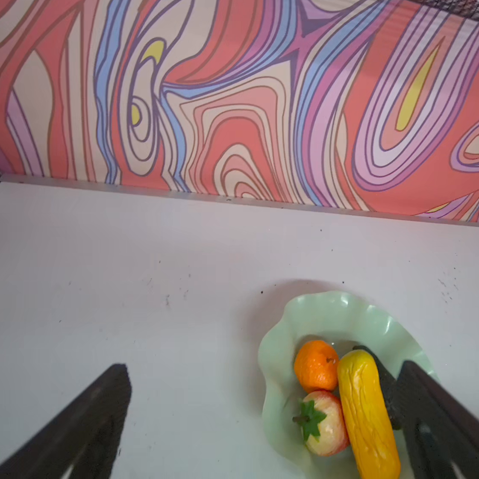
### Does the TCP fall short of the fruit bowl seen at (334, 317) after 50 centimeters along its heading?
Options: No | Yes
No

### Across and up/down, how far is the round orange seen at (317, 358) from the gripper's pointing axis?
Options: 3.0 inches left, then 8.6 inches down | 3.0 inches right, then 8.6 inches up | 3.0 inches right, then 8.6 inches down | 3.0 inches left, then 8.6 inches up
3.0 inches right, then 8.6 inches down

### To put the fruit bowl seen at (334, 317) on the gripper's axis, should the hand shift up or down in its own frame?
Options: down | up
down

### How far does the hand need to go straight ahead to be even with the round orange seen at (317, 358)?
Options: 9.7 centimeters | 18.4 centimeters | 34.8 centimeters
18.4 centimeters

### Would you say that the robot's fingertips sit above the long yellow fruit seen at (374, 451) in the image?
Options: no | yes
yes

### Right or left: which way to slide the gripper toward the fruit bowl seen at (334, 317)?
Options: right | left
right

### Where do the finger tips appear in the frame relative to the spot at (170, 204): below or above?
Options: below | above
below

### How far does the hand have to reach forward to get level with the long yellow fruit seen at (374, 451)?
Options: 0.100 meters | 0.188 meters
0.100 meters

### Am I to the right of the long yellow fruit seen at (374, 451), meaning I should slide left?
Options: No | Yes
No

